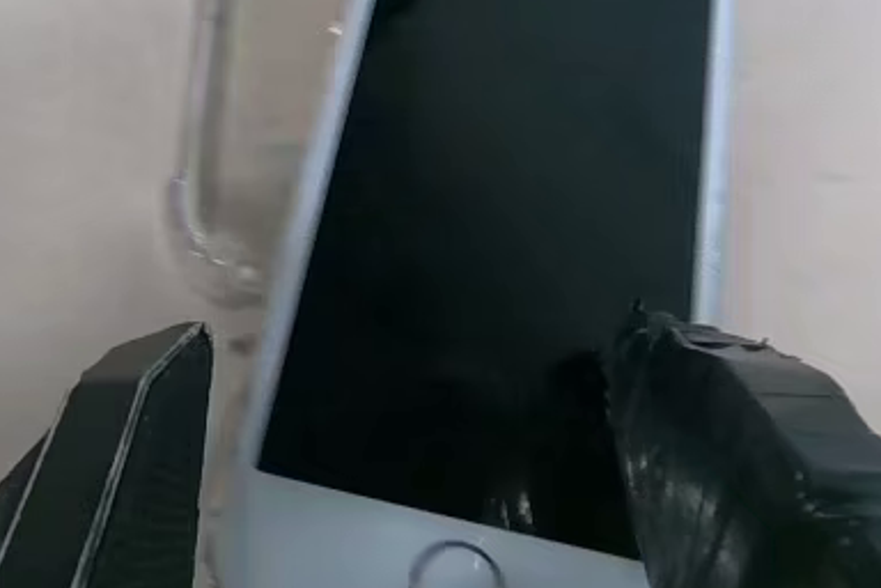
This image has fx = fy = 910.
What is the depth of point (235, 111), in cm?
13.1
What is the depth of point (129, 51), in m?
0.133
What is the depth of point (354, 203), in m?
0.116
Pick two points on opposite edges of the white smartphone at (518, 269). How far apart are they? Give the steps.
Actual size ≈ 5.6 cm
Edge pixels: (291, 216), (711, 314)
Size in the image = √((711 - 291)² + (314 - 216)²) = 431 px
